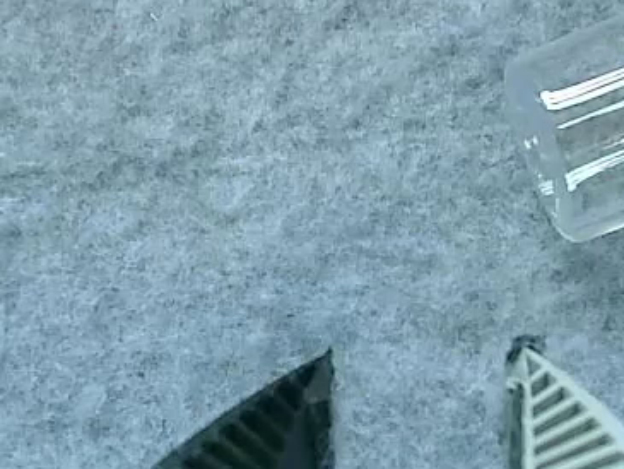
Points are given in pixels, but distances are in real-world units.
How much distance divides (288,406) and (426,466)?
7.1 centimetres

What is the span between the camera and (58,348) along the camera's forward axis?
0.669ft

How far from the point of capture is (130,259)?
0.204 meters

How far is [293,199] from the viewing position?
198 mm

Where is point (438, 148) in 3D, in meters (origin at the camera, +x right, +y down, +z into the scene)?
(0.032, -0.022, 0.192)

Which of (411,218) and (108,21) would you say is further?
(108,21)

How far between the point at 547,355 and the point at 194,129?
10.7cm

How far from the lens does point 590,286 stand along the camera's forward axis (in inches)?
7.01

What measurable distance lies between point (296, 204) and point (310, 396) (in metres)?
0.080

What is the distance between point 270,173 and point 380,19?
0.160 ft

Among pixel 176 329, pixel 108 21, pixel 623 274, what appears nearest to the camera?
pixel 623 274

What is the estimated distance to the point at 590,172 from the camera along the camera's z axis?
0.183 m

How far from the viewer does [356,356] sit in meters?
0.187

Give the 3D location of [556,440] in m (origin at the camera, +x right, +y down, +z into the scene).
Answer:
(0.034, 0.028, 0.104)

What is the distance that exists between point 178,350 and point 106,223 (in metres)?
0.039

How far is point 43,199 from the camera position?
0.213 meters

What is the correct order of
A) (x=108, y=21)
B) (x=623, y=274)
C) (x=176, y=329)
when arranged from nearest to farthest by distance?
(x=623, y=274) → (x=176, y=329) → (x=108, y=21)

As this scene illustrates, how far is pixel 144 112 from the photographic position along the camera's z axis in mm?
211

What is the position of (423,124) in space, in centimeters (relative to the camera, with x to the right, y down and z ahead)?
(2.8, -2.8, 19.4)

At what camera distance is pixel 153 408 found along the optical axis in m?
0.196

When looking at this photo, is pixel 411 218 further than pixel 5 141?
No
